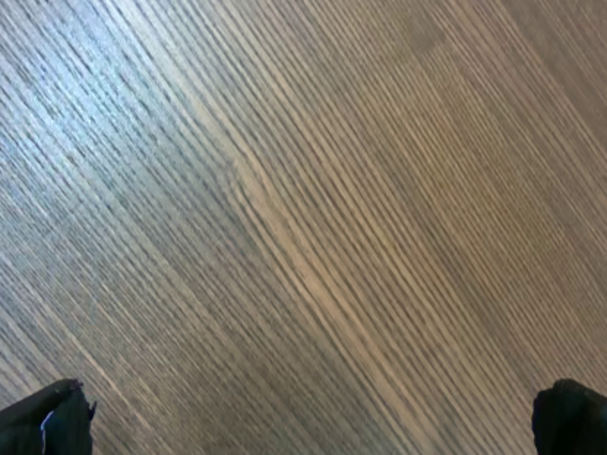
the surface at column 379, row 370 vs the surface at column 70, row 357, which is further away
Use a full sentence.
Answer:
Of the surface at column 379, row 370 and the surface at column 70, row 357, the camera is farther from the surface at column 379, row 370.
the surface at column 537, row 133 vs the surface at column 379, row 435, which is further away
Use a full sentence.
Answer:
Of the surface at column 537, row 133 and the surface at column 379, row 435, the camera is farther from the surface at column 537, row 133.
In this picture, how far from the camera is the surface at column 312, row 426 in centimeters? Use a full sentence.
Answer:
The depth of the surface at column 312, row 426 is 14.4 centimeters.
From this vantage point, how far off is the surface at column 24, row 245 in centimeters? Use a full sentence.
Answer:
The camera is separated from the surface at column 24, row 245 by 13.1 centimeters.
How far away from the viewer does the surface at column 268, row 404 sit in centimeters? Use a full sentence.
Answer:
Looking through the camera, the surface at column 268, row 404 is about 14.1 centimeters away.
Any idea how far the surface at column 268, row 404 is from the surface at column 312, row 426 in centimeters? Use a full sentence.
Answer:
The surface at column 268, row 404 and the surface at column 312, row 426 sit about 1.6 centimeters from each other.
